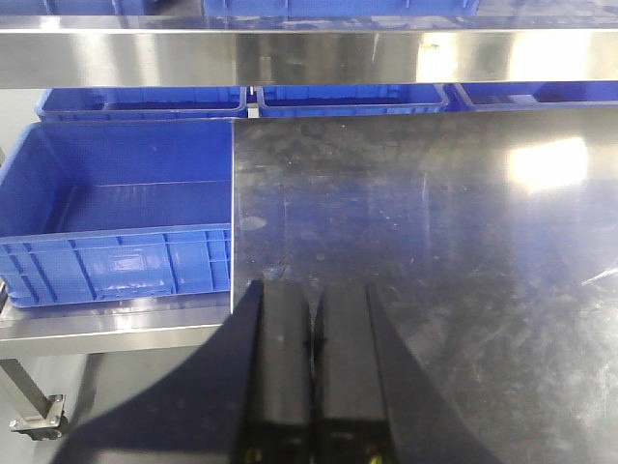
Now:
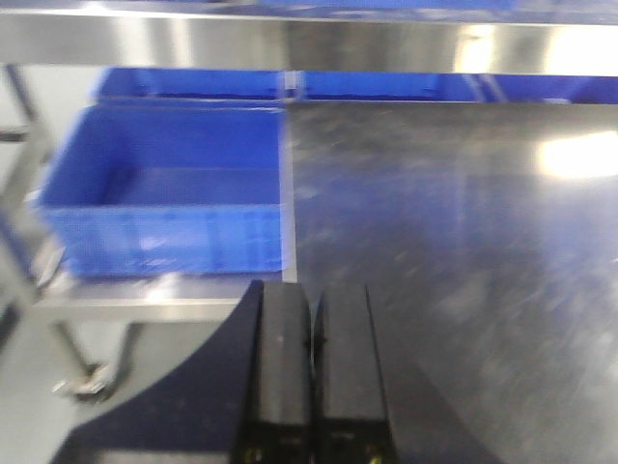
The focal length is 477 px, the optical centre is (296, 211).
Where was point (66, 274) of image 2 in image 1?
[12, 306]
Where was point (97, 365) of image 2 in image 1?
[55, 398]
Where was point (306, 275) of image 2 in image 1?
hidden
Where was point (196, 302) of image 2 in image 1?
[157, 328]
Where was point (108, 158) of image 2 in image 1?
[56, 176]
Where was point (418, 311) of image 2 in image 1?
hidden
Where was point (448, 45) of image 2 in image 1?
[408, 55]
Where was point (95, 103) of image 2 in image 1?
[38, 120]
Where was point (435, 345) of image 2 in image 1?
hidden
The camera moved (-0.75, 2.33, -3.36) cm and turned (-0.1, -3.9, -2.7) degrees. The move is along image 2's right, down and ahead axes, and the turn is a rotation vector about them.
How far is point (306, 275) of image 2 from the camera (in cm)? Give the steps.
Same point in image 1: hidden, so can't triangulate
Estimated depth ≈ 37.0 cm
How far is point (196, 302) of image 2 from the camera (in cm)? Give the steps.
Same point in image 1: (157, 328)
Lens distortion: small
Without the rotation = (157, 328) rotated by (0.1, 3.9, 2.7) degrees = (186, 319)
Shift in y = 319 − 302 = 17 px
Pixels from centre = 319 − 211 = 108 px
Depth = (focal length × move down − pixels from centre × move ahead) / shift = (477 × 2.33 − 108 × (-3.36)) / 17 = (1111.41 − (-362.88)) / 17 = 1474.29 / 17 = 86.7 cm
